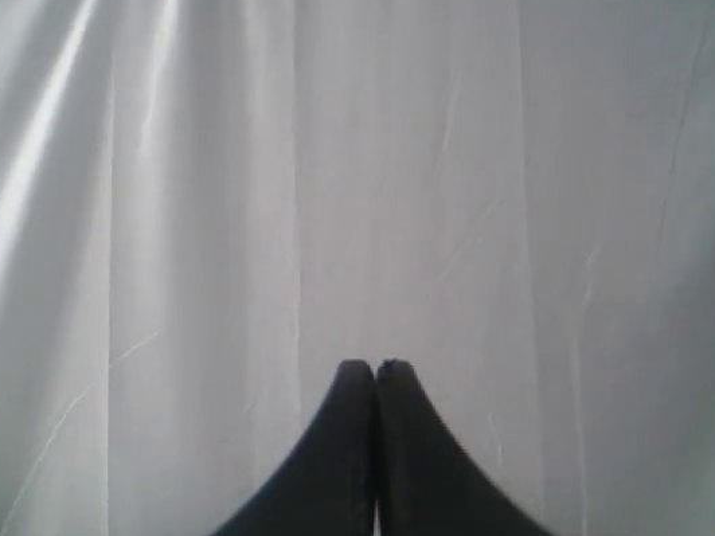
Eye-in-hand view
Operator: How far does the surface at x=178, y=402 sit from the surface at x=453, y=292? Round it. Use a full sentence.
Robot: The distance separating the surface at x=453, y=292 and the surface at x=178, y=402 is roughly 21 cm.
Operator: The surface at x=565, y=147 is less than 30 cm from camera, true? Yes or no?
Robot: No
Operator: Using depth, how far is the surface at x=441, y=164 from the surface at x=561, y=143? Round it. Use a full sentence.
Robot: Measured in 3D, the distance from the surface at x=441, y=164 to the surface at x=561, y=143 is 9 cm.
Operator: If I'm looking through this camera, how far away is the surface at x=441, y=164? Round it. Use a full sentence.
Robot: Along the camera's viewing axis, the surface at x=441, y=164 is 47 cm out.
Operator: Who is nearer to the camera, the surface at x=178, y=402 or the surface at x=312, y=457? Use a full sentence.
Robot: Comparing the surface at x=178, y=402 and the surface at x=312, y=457, the smaller distance from the camera belongs to the surface at x=312, y=457.
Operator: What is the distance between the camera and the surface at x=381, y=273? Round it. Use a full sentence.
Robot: In this image, the depth of the surface at x=381, y=273 is roughly 47 cm.
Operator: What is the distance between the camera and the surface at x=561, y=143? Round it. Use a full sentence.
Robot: From where the picture was taken, the surface at x=561, y=143 is about 47 cm away.
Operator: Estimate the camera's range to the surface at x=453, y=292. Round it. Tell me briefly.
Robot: The camera depth at the surface at x=453, y=292 is 47 cm.
